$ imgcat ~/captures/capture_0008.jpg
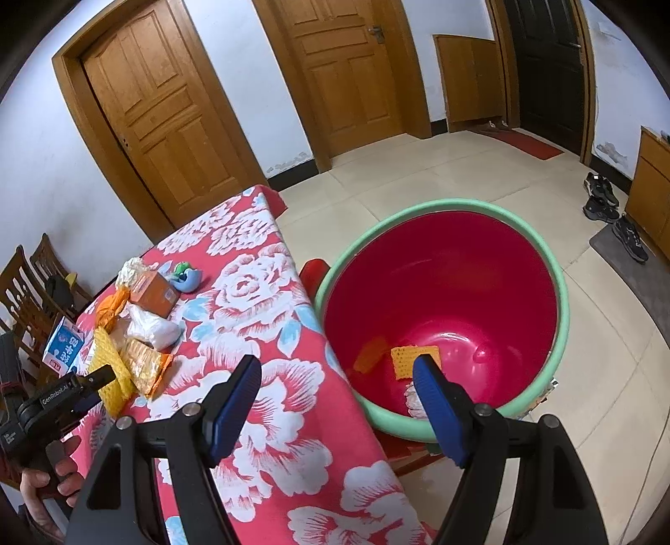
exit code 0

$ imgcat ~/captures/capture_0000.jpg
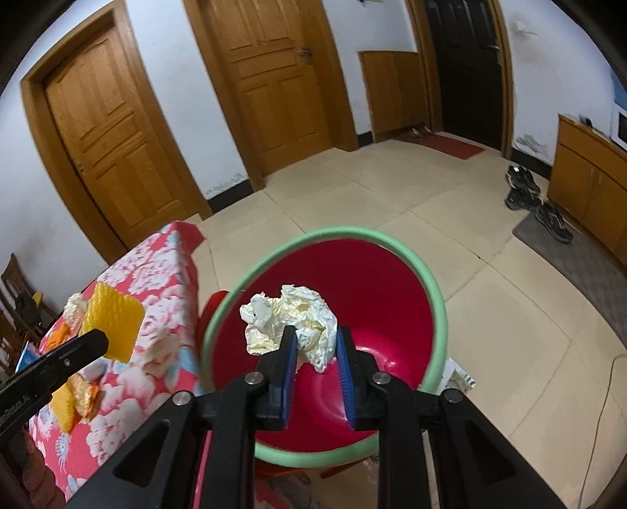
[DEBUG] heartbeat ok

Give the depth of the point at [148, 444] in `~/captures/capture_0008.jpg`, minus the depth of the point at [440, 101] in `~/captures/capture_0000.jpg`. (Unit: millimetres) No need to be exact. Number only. -1669
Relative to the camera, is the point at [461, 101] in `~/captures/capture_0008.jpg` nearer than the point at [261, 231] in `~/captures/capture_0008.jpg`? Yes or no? no
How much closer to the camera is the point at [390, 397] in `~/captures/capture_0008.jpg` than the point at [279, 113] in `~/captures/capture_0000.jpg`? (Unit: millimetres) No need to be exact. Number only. 1252
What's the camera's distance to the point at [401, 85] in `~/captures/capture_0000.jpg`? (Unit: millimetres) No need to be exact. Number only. 1594
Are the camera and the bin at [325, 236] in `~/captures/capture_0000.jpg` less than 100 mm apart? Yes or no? no
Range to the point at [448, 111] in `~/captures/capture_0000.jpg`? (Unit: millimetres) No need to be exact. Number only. 1737
